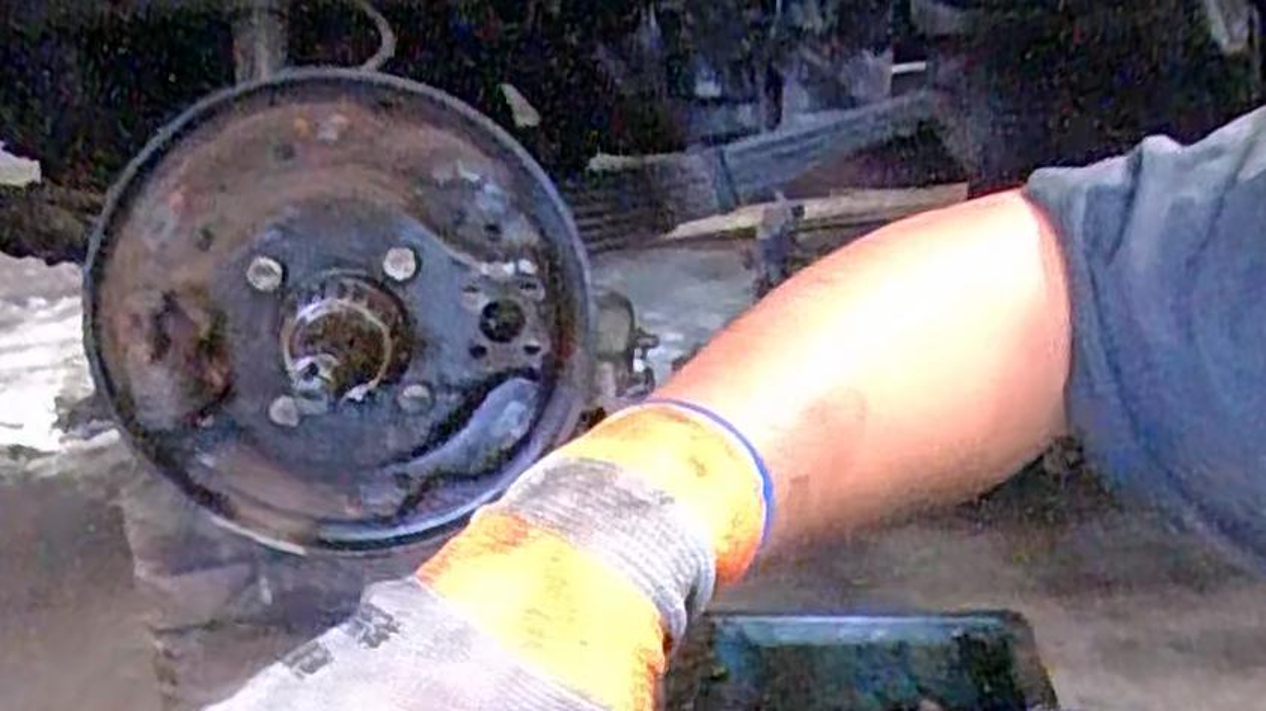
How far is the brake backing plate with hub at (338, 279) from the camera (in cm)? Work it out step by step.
Edges: (84, 308), (594, 311)
Physical size ≈ 36.2 cm
Apparent size = √((594 - 84)² + (311 - 308)²) = 510 px
Focal length ≈ 1130 px
Depth = focal length · physical size / apparent size = 1130 · 36.2 / 510 = 80.2 cm
